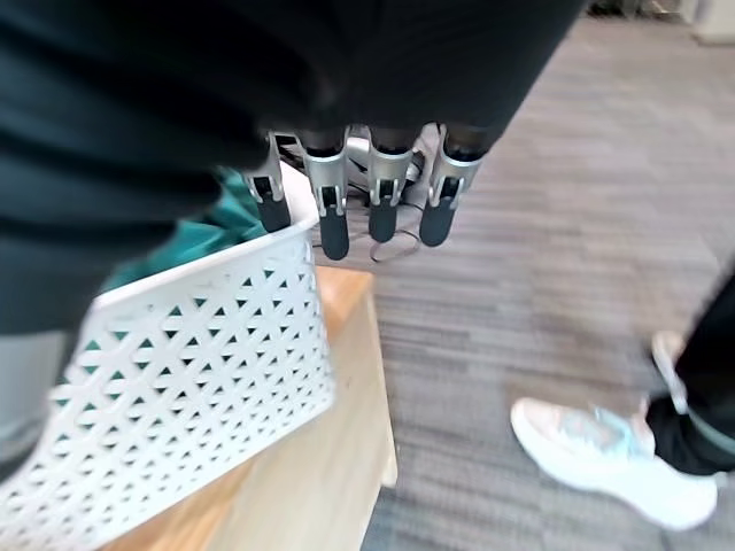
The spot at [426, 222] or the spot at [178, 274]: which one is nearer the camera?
the spot at [178, 274]
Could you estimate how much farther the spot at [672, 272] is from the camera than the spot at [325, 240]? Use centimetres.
78.4 centimetres
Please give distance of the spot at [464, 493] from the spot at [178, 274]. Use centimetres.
65.8 centimetres
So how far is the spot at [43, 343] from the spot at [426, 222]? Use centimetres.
13.2 centimetres
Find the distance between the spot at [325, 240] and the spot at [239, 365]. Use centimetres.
7.2 centimetres
